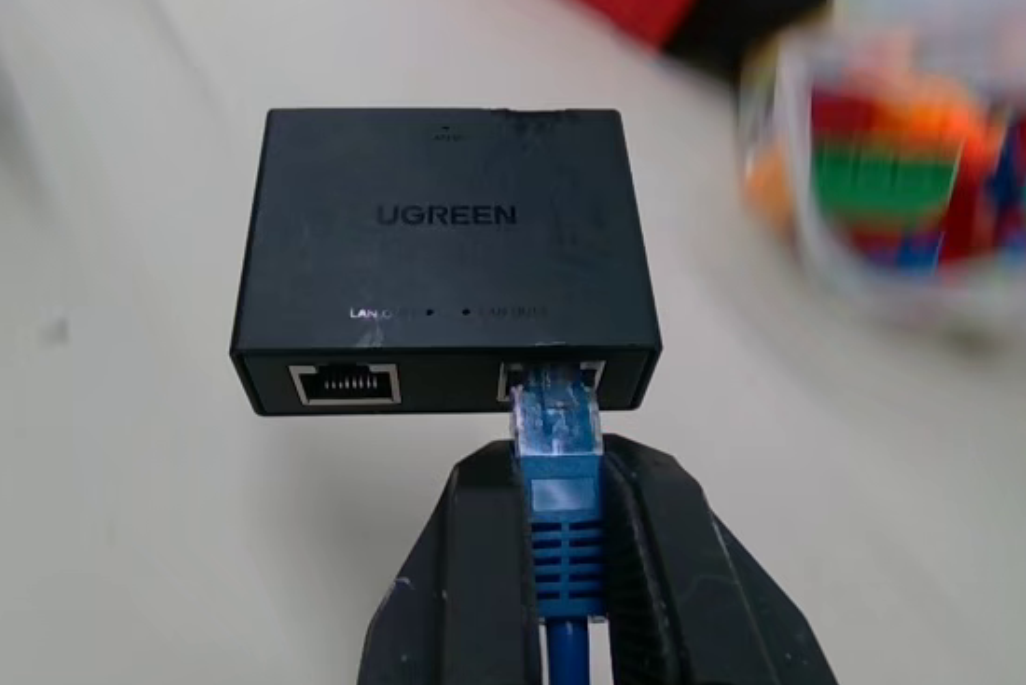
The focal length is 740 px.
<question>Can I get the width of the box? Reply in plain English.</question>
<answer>Best guess: 6 cm.</answer>
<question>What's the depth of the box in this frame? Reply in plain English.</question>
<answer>10 cm, roughly.</answer>
